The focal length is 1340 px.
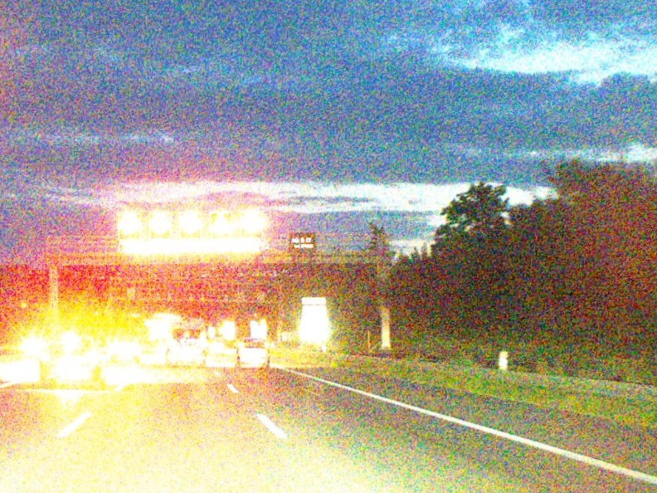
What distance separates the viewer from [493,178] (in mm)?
74922

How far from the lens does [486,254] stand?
60.8m

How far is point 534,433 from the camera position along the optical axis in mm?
22919

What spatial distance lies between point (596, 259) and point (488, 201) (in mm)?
26886

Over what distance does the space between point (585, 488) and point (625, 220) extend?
2814cm

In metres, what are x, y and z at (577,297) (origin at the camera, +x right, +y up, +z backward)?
(8.89, -1.77, -48.92)

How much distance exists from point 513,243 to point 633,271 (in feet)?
41.9

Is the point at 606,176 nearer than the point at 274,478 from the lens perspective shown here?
No

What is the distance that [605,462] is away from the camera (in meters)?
17.4

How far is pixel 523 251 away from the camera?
52962 millimetres

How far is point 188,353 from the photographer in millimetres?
66080

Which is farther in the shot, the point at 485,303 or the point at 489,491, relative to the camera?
the point at 485,303

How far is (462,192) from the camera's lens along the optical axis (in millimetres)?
74219

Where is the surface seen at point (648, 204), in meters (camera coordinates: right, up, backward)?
(9.24, 1.12, -40.05)

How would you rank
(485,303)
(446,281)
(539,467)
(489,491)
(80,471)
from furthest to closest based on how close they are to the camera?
(446,281) > (485,303) > (539,467) > (80,471) > (489,491)

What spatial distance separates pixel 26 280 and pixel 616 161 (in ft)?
84.6

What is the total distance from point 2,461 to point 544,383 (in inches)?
889

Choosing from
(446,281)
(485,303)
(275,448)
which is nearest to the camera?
(275,448)

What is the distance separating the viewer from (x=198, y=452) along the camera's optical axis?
17621 millimetres

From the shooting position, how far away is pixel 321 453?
58.5 feet

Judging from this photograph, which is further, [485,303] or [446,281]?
[446,281]

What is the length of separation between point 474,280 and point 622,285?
2026 centimetres

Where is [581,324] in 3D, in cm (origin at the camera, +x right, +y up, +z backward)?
(895, -269, -4858)
